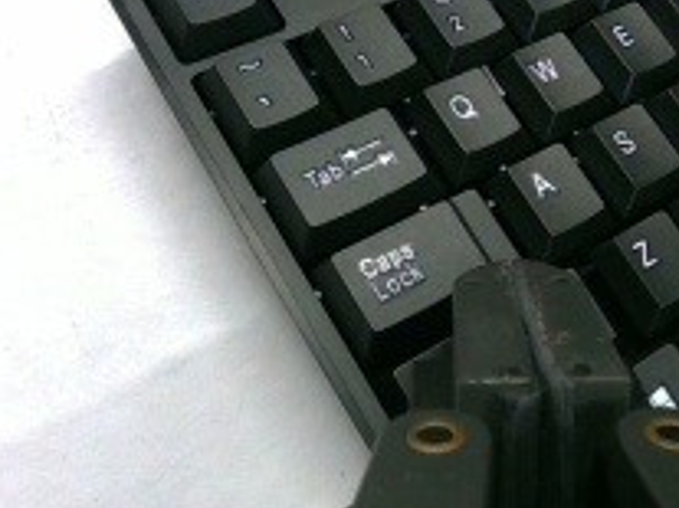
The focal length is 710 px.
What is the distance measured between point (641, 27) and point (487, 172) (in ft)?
0.146

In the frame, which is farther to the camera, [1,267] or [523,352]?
[1,267]

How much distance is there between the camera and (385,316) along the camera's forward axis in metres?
0.106

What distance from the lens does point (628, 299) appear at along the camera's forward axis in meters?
0.113

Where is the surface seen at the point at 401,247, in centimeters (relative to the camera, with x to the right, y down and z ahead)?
(1.0, -0.1, 11.1)

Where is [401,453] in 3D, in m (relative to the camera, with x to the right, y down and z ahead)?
(0.006, 0.018, 0.063)

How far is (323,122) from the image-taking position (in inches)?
4.77

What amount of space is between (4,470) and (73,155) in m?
0.055

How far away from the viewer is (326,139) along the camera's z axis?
0.385ft

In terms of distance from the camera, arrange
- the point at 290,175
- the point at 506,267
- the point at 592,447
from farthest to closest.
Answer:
the point at 290,175
the point at 506,267
the point at 592,447

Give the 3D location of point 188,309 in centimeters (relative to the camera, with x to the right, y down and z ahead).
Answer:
(-2.5, 1.0, 12.6)

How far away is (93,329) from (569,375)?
84 mm

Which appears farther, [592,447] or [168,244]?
[168,244]

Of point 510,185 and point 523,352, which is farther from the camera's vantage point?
point 510,185

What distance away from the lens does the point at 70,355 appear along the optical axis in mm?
122

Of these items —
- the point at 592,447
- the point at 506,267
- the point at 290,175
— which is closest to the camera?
the point at 592,447

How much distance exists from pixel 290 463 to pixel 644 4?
4.35 inches

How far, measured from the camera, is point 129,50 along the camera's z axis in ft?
0.479

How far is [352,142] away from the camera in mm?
117

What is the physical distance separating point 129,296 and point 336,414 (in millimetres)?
40

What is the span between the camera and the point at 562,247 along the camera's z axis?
0.114 metres

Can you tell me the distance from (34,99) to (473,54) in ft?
0.264

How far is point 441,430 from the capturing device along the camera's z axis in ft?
0.214
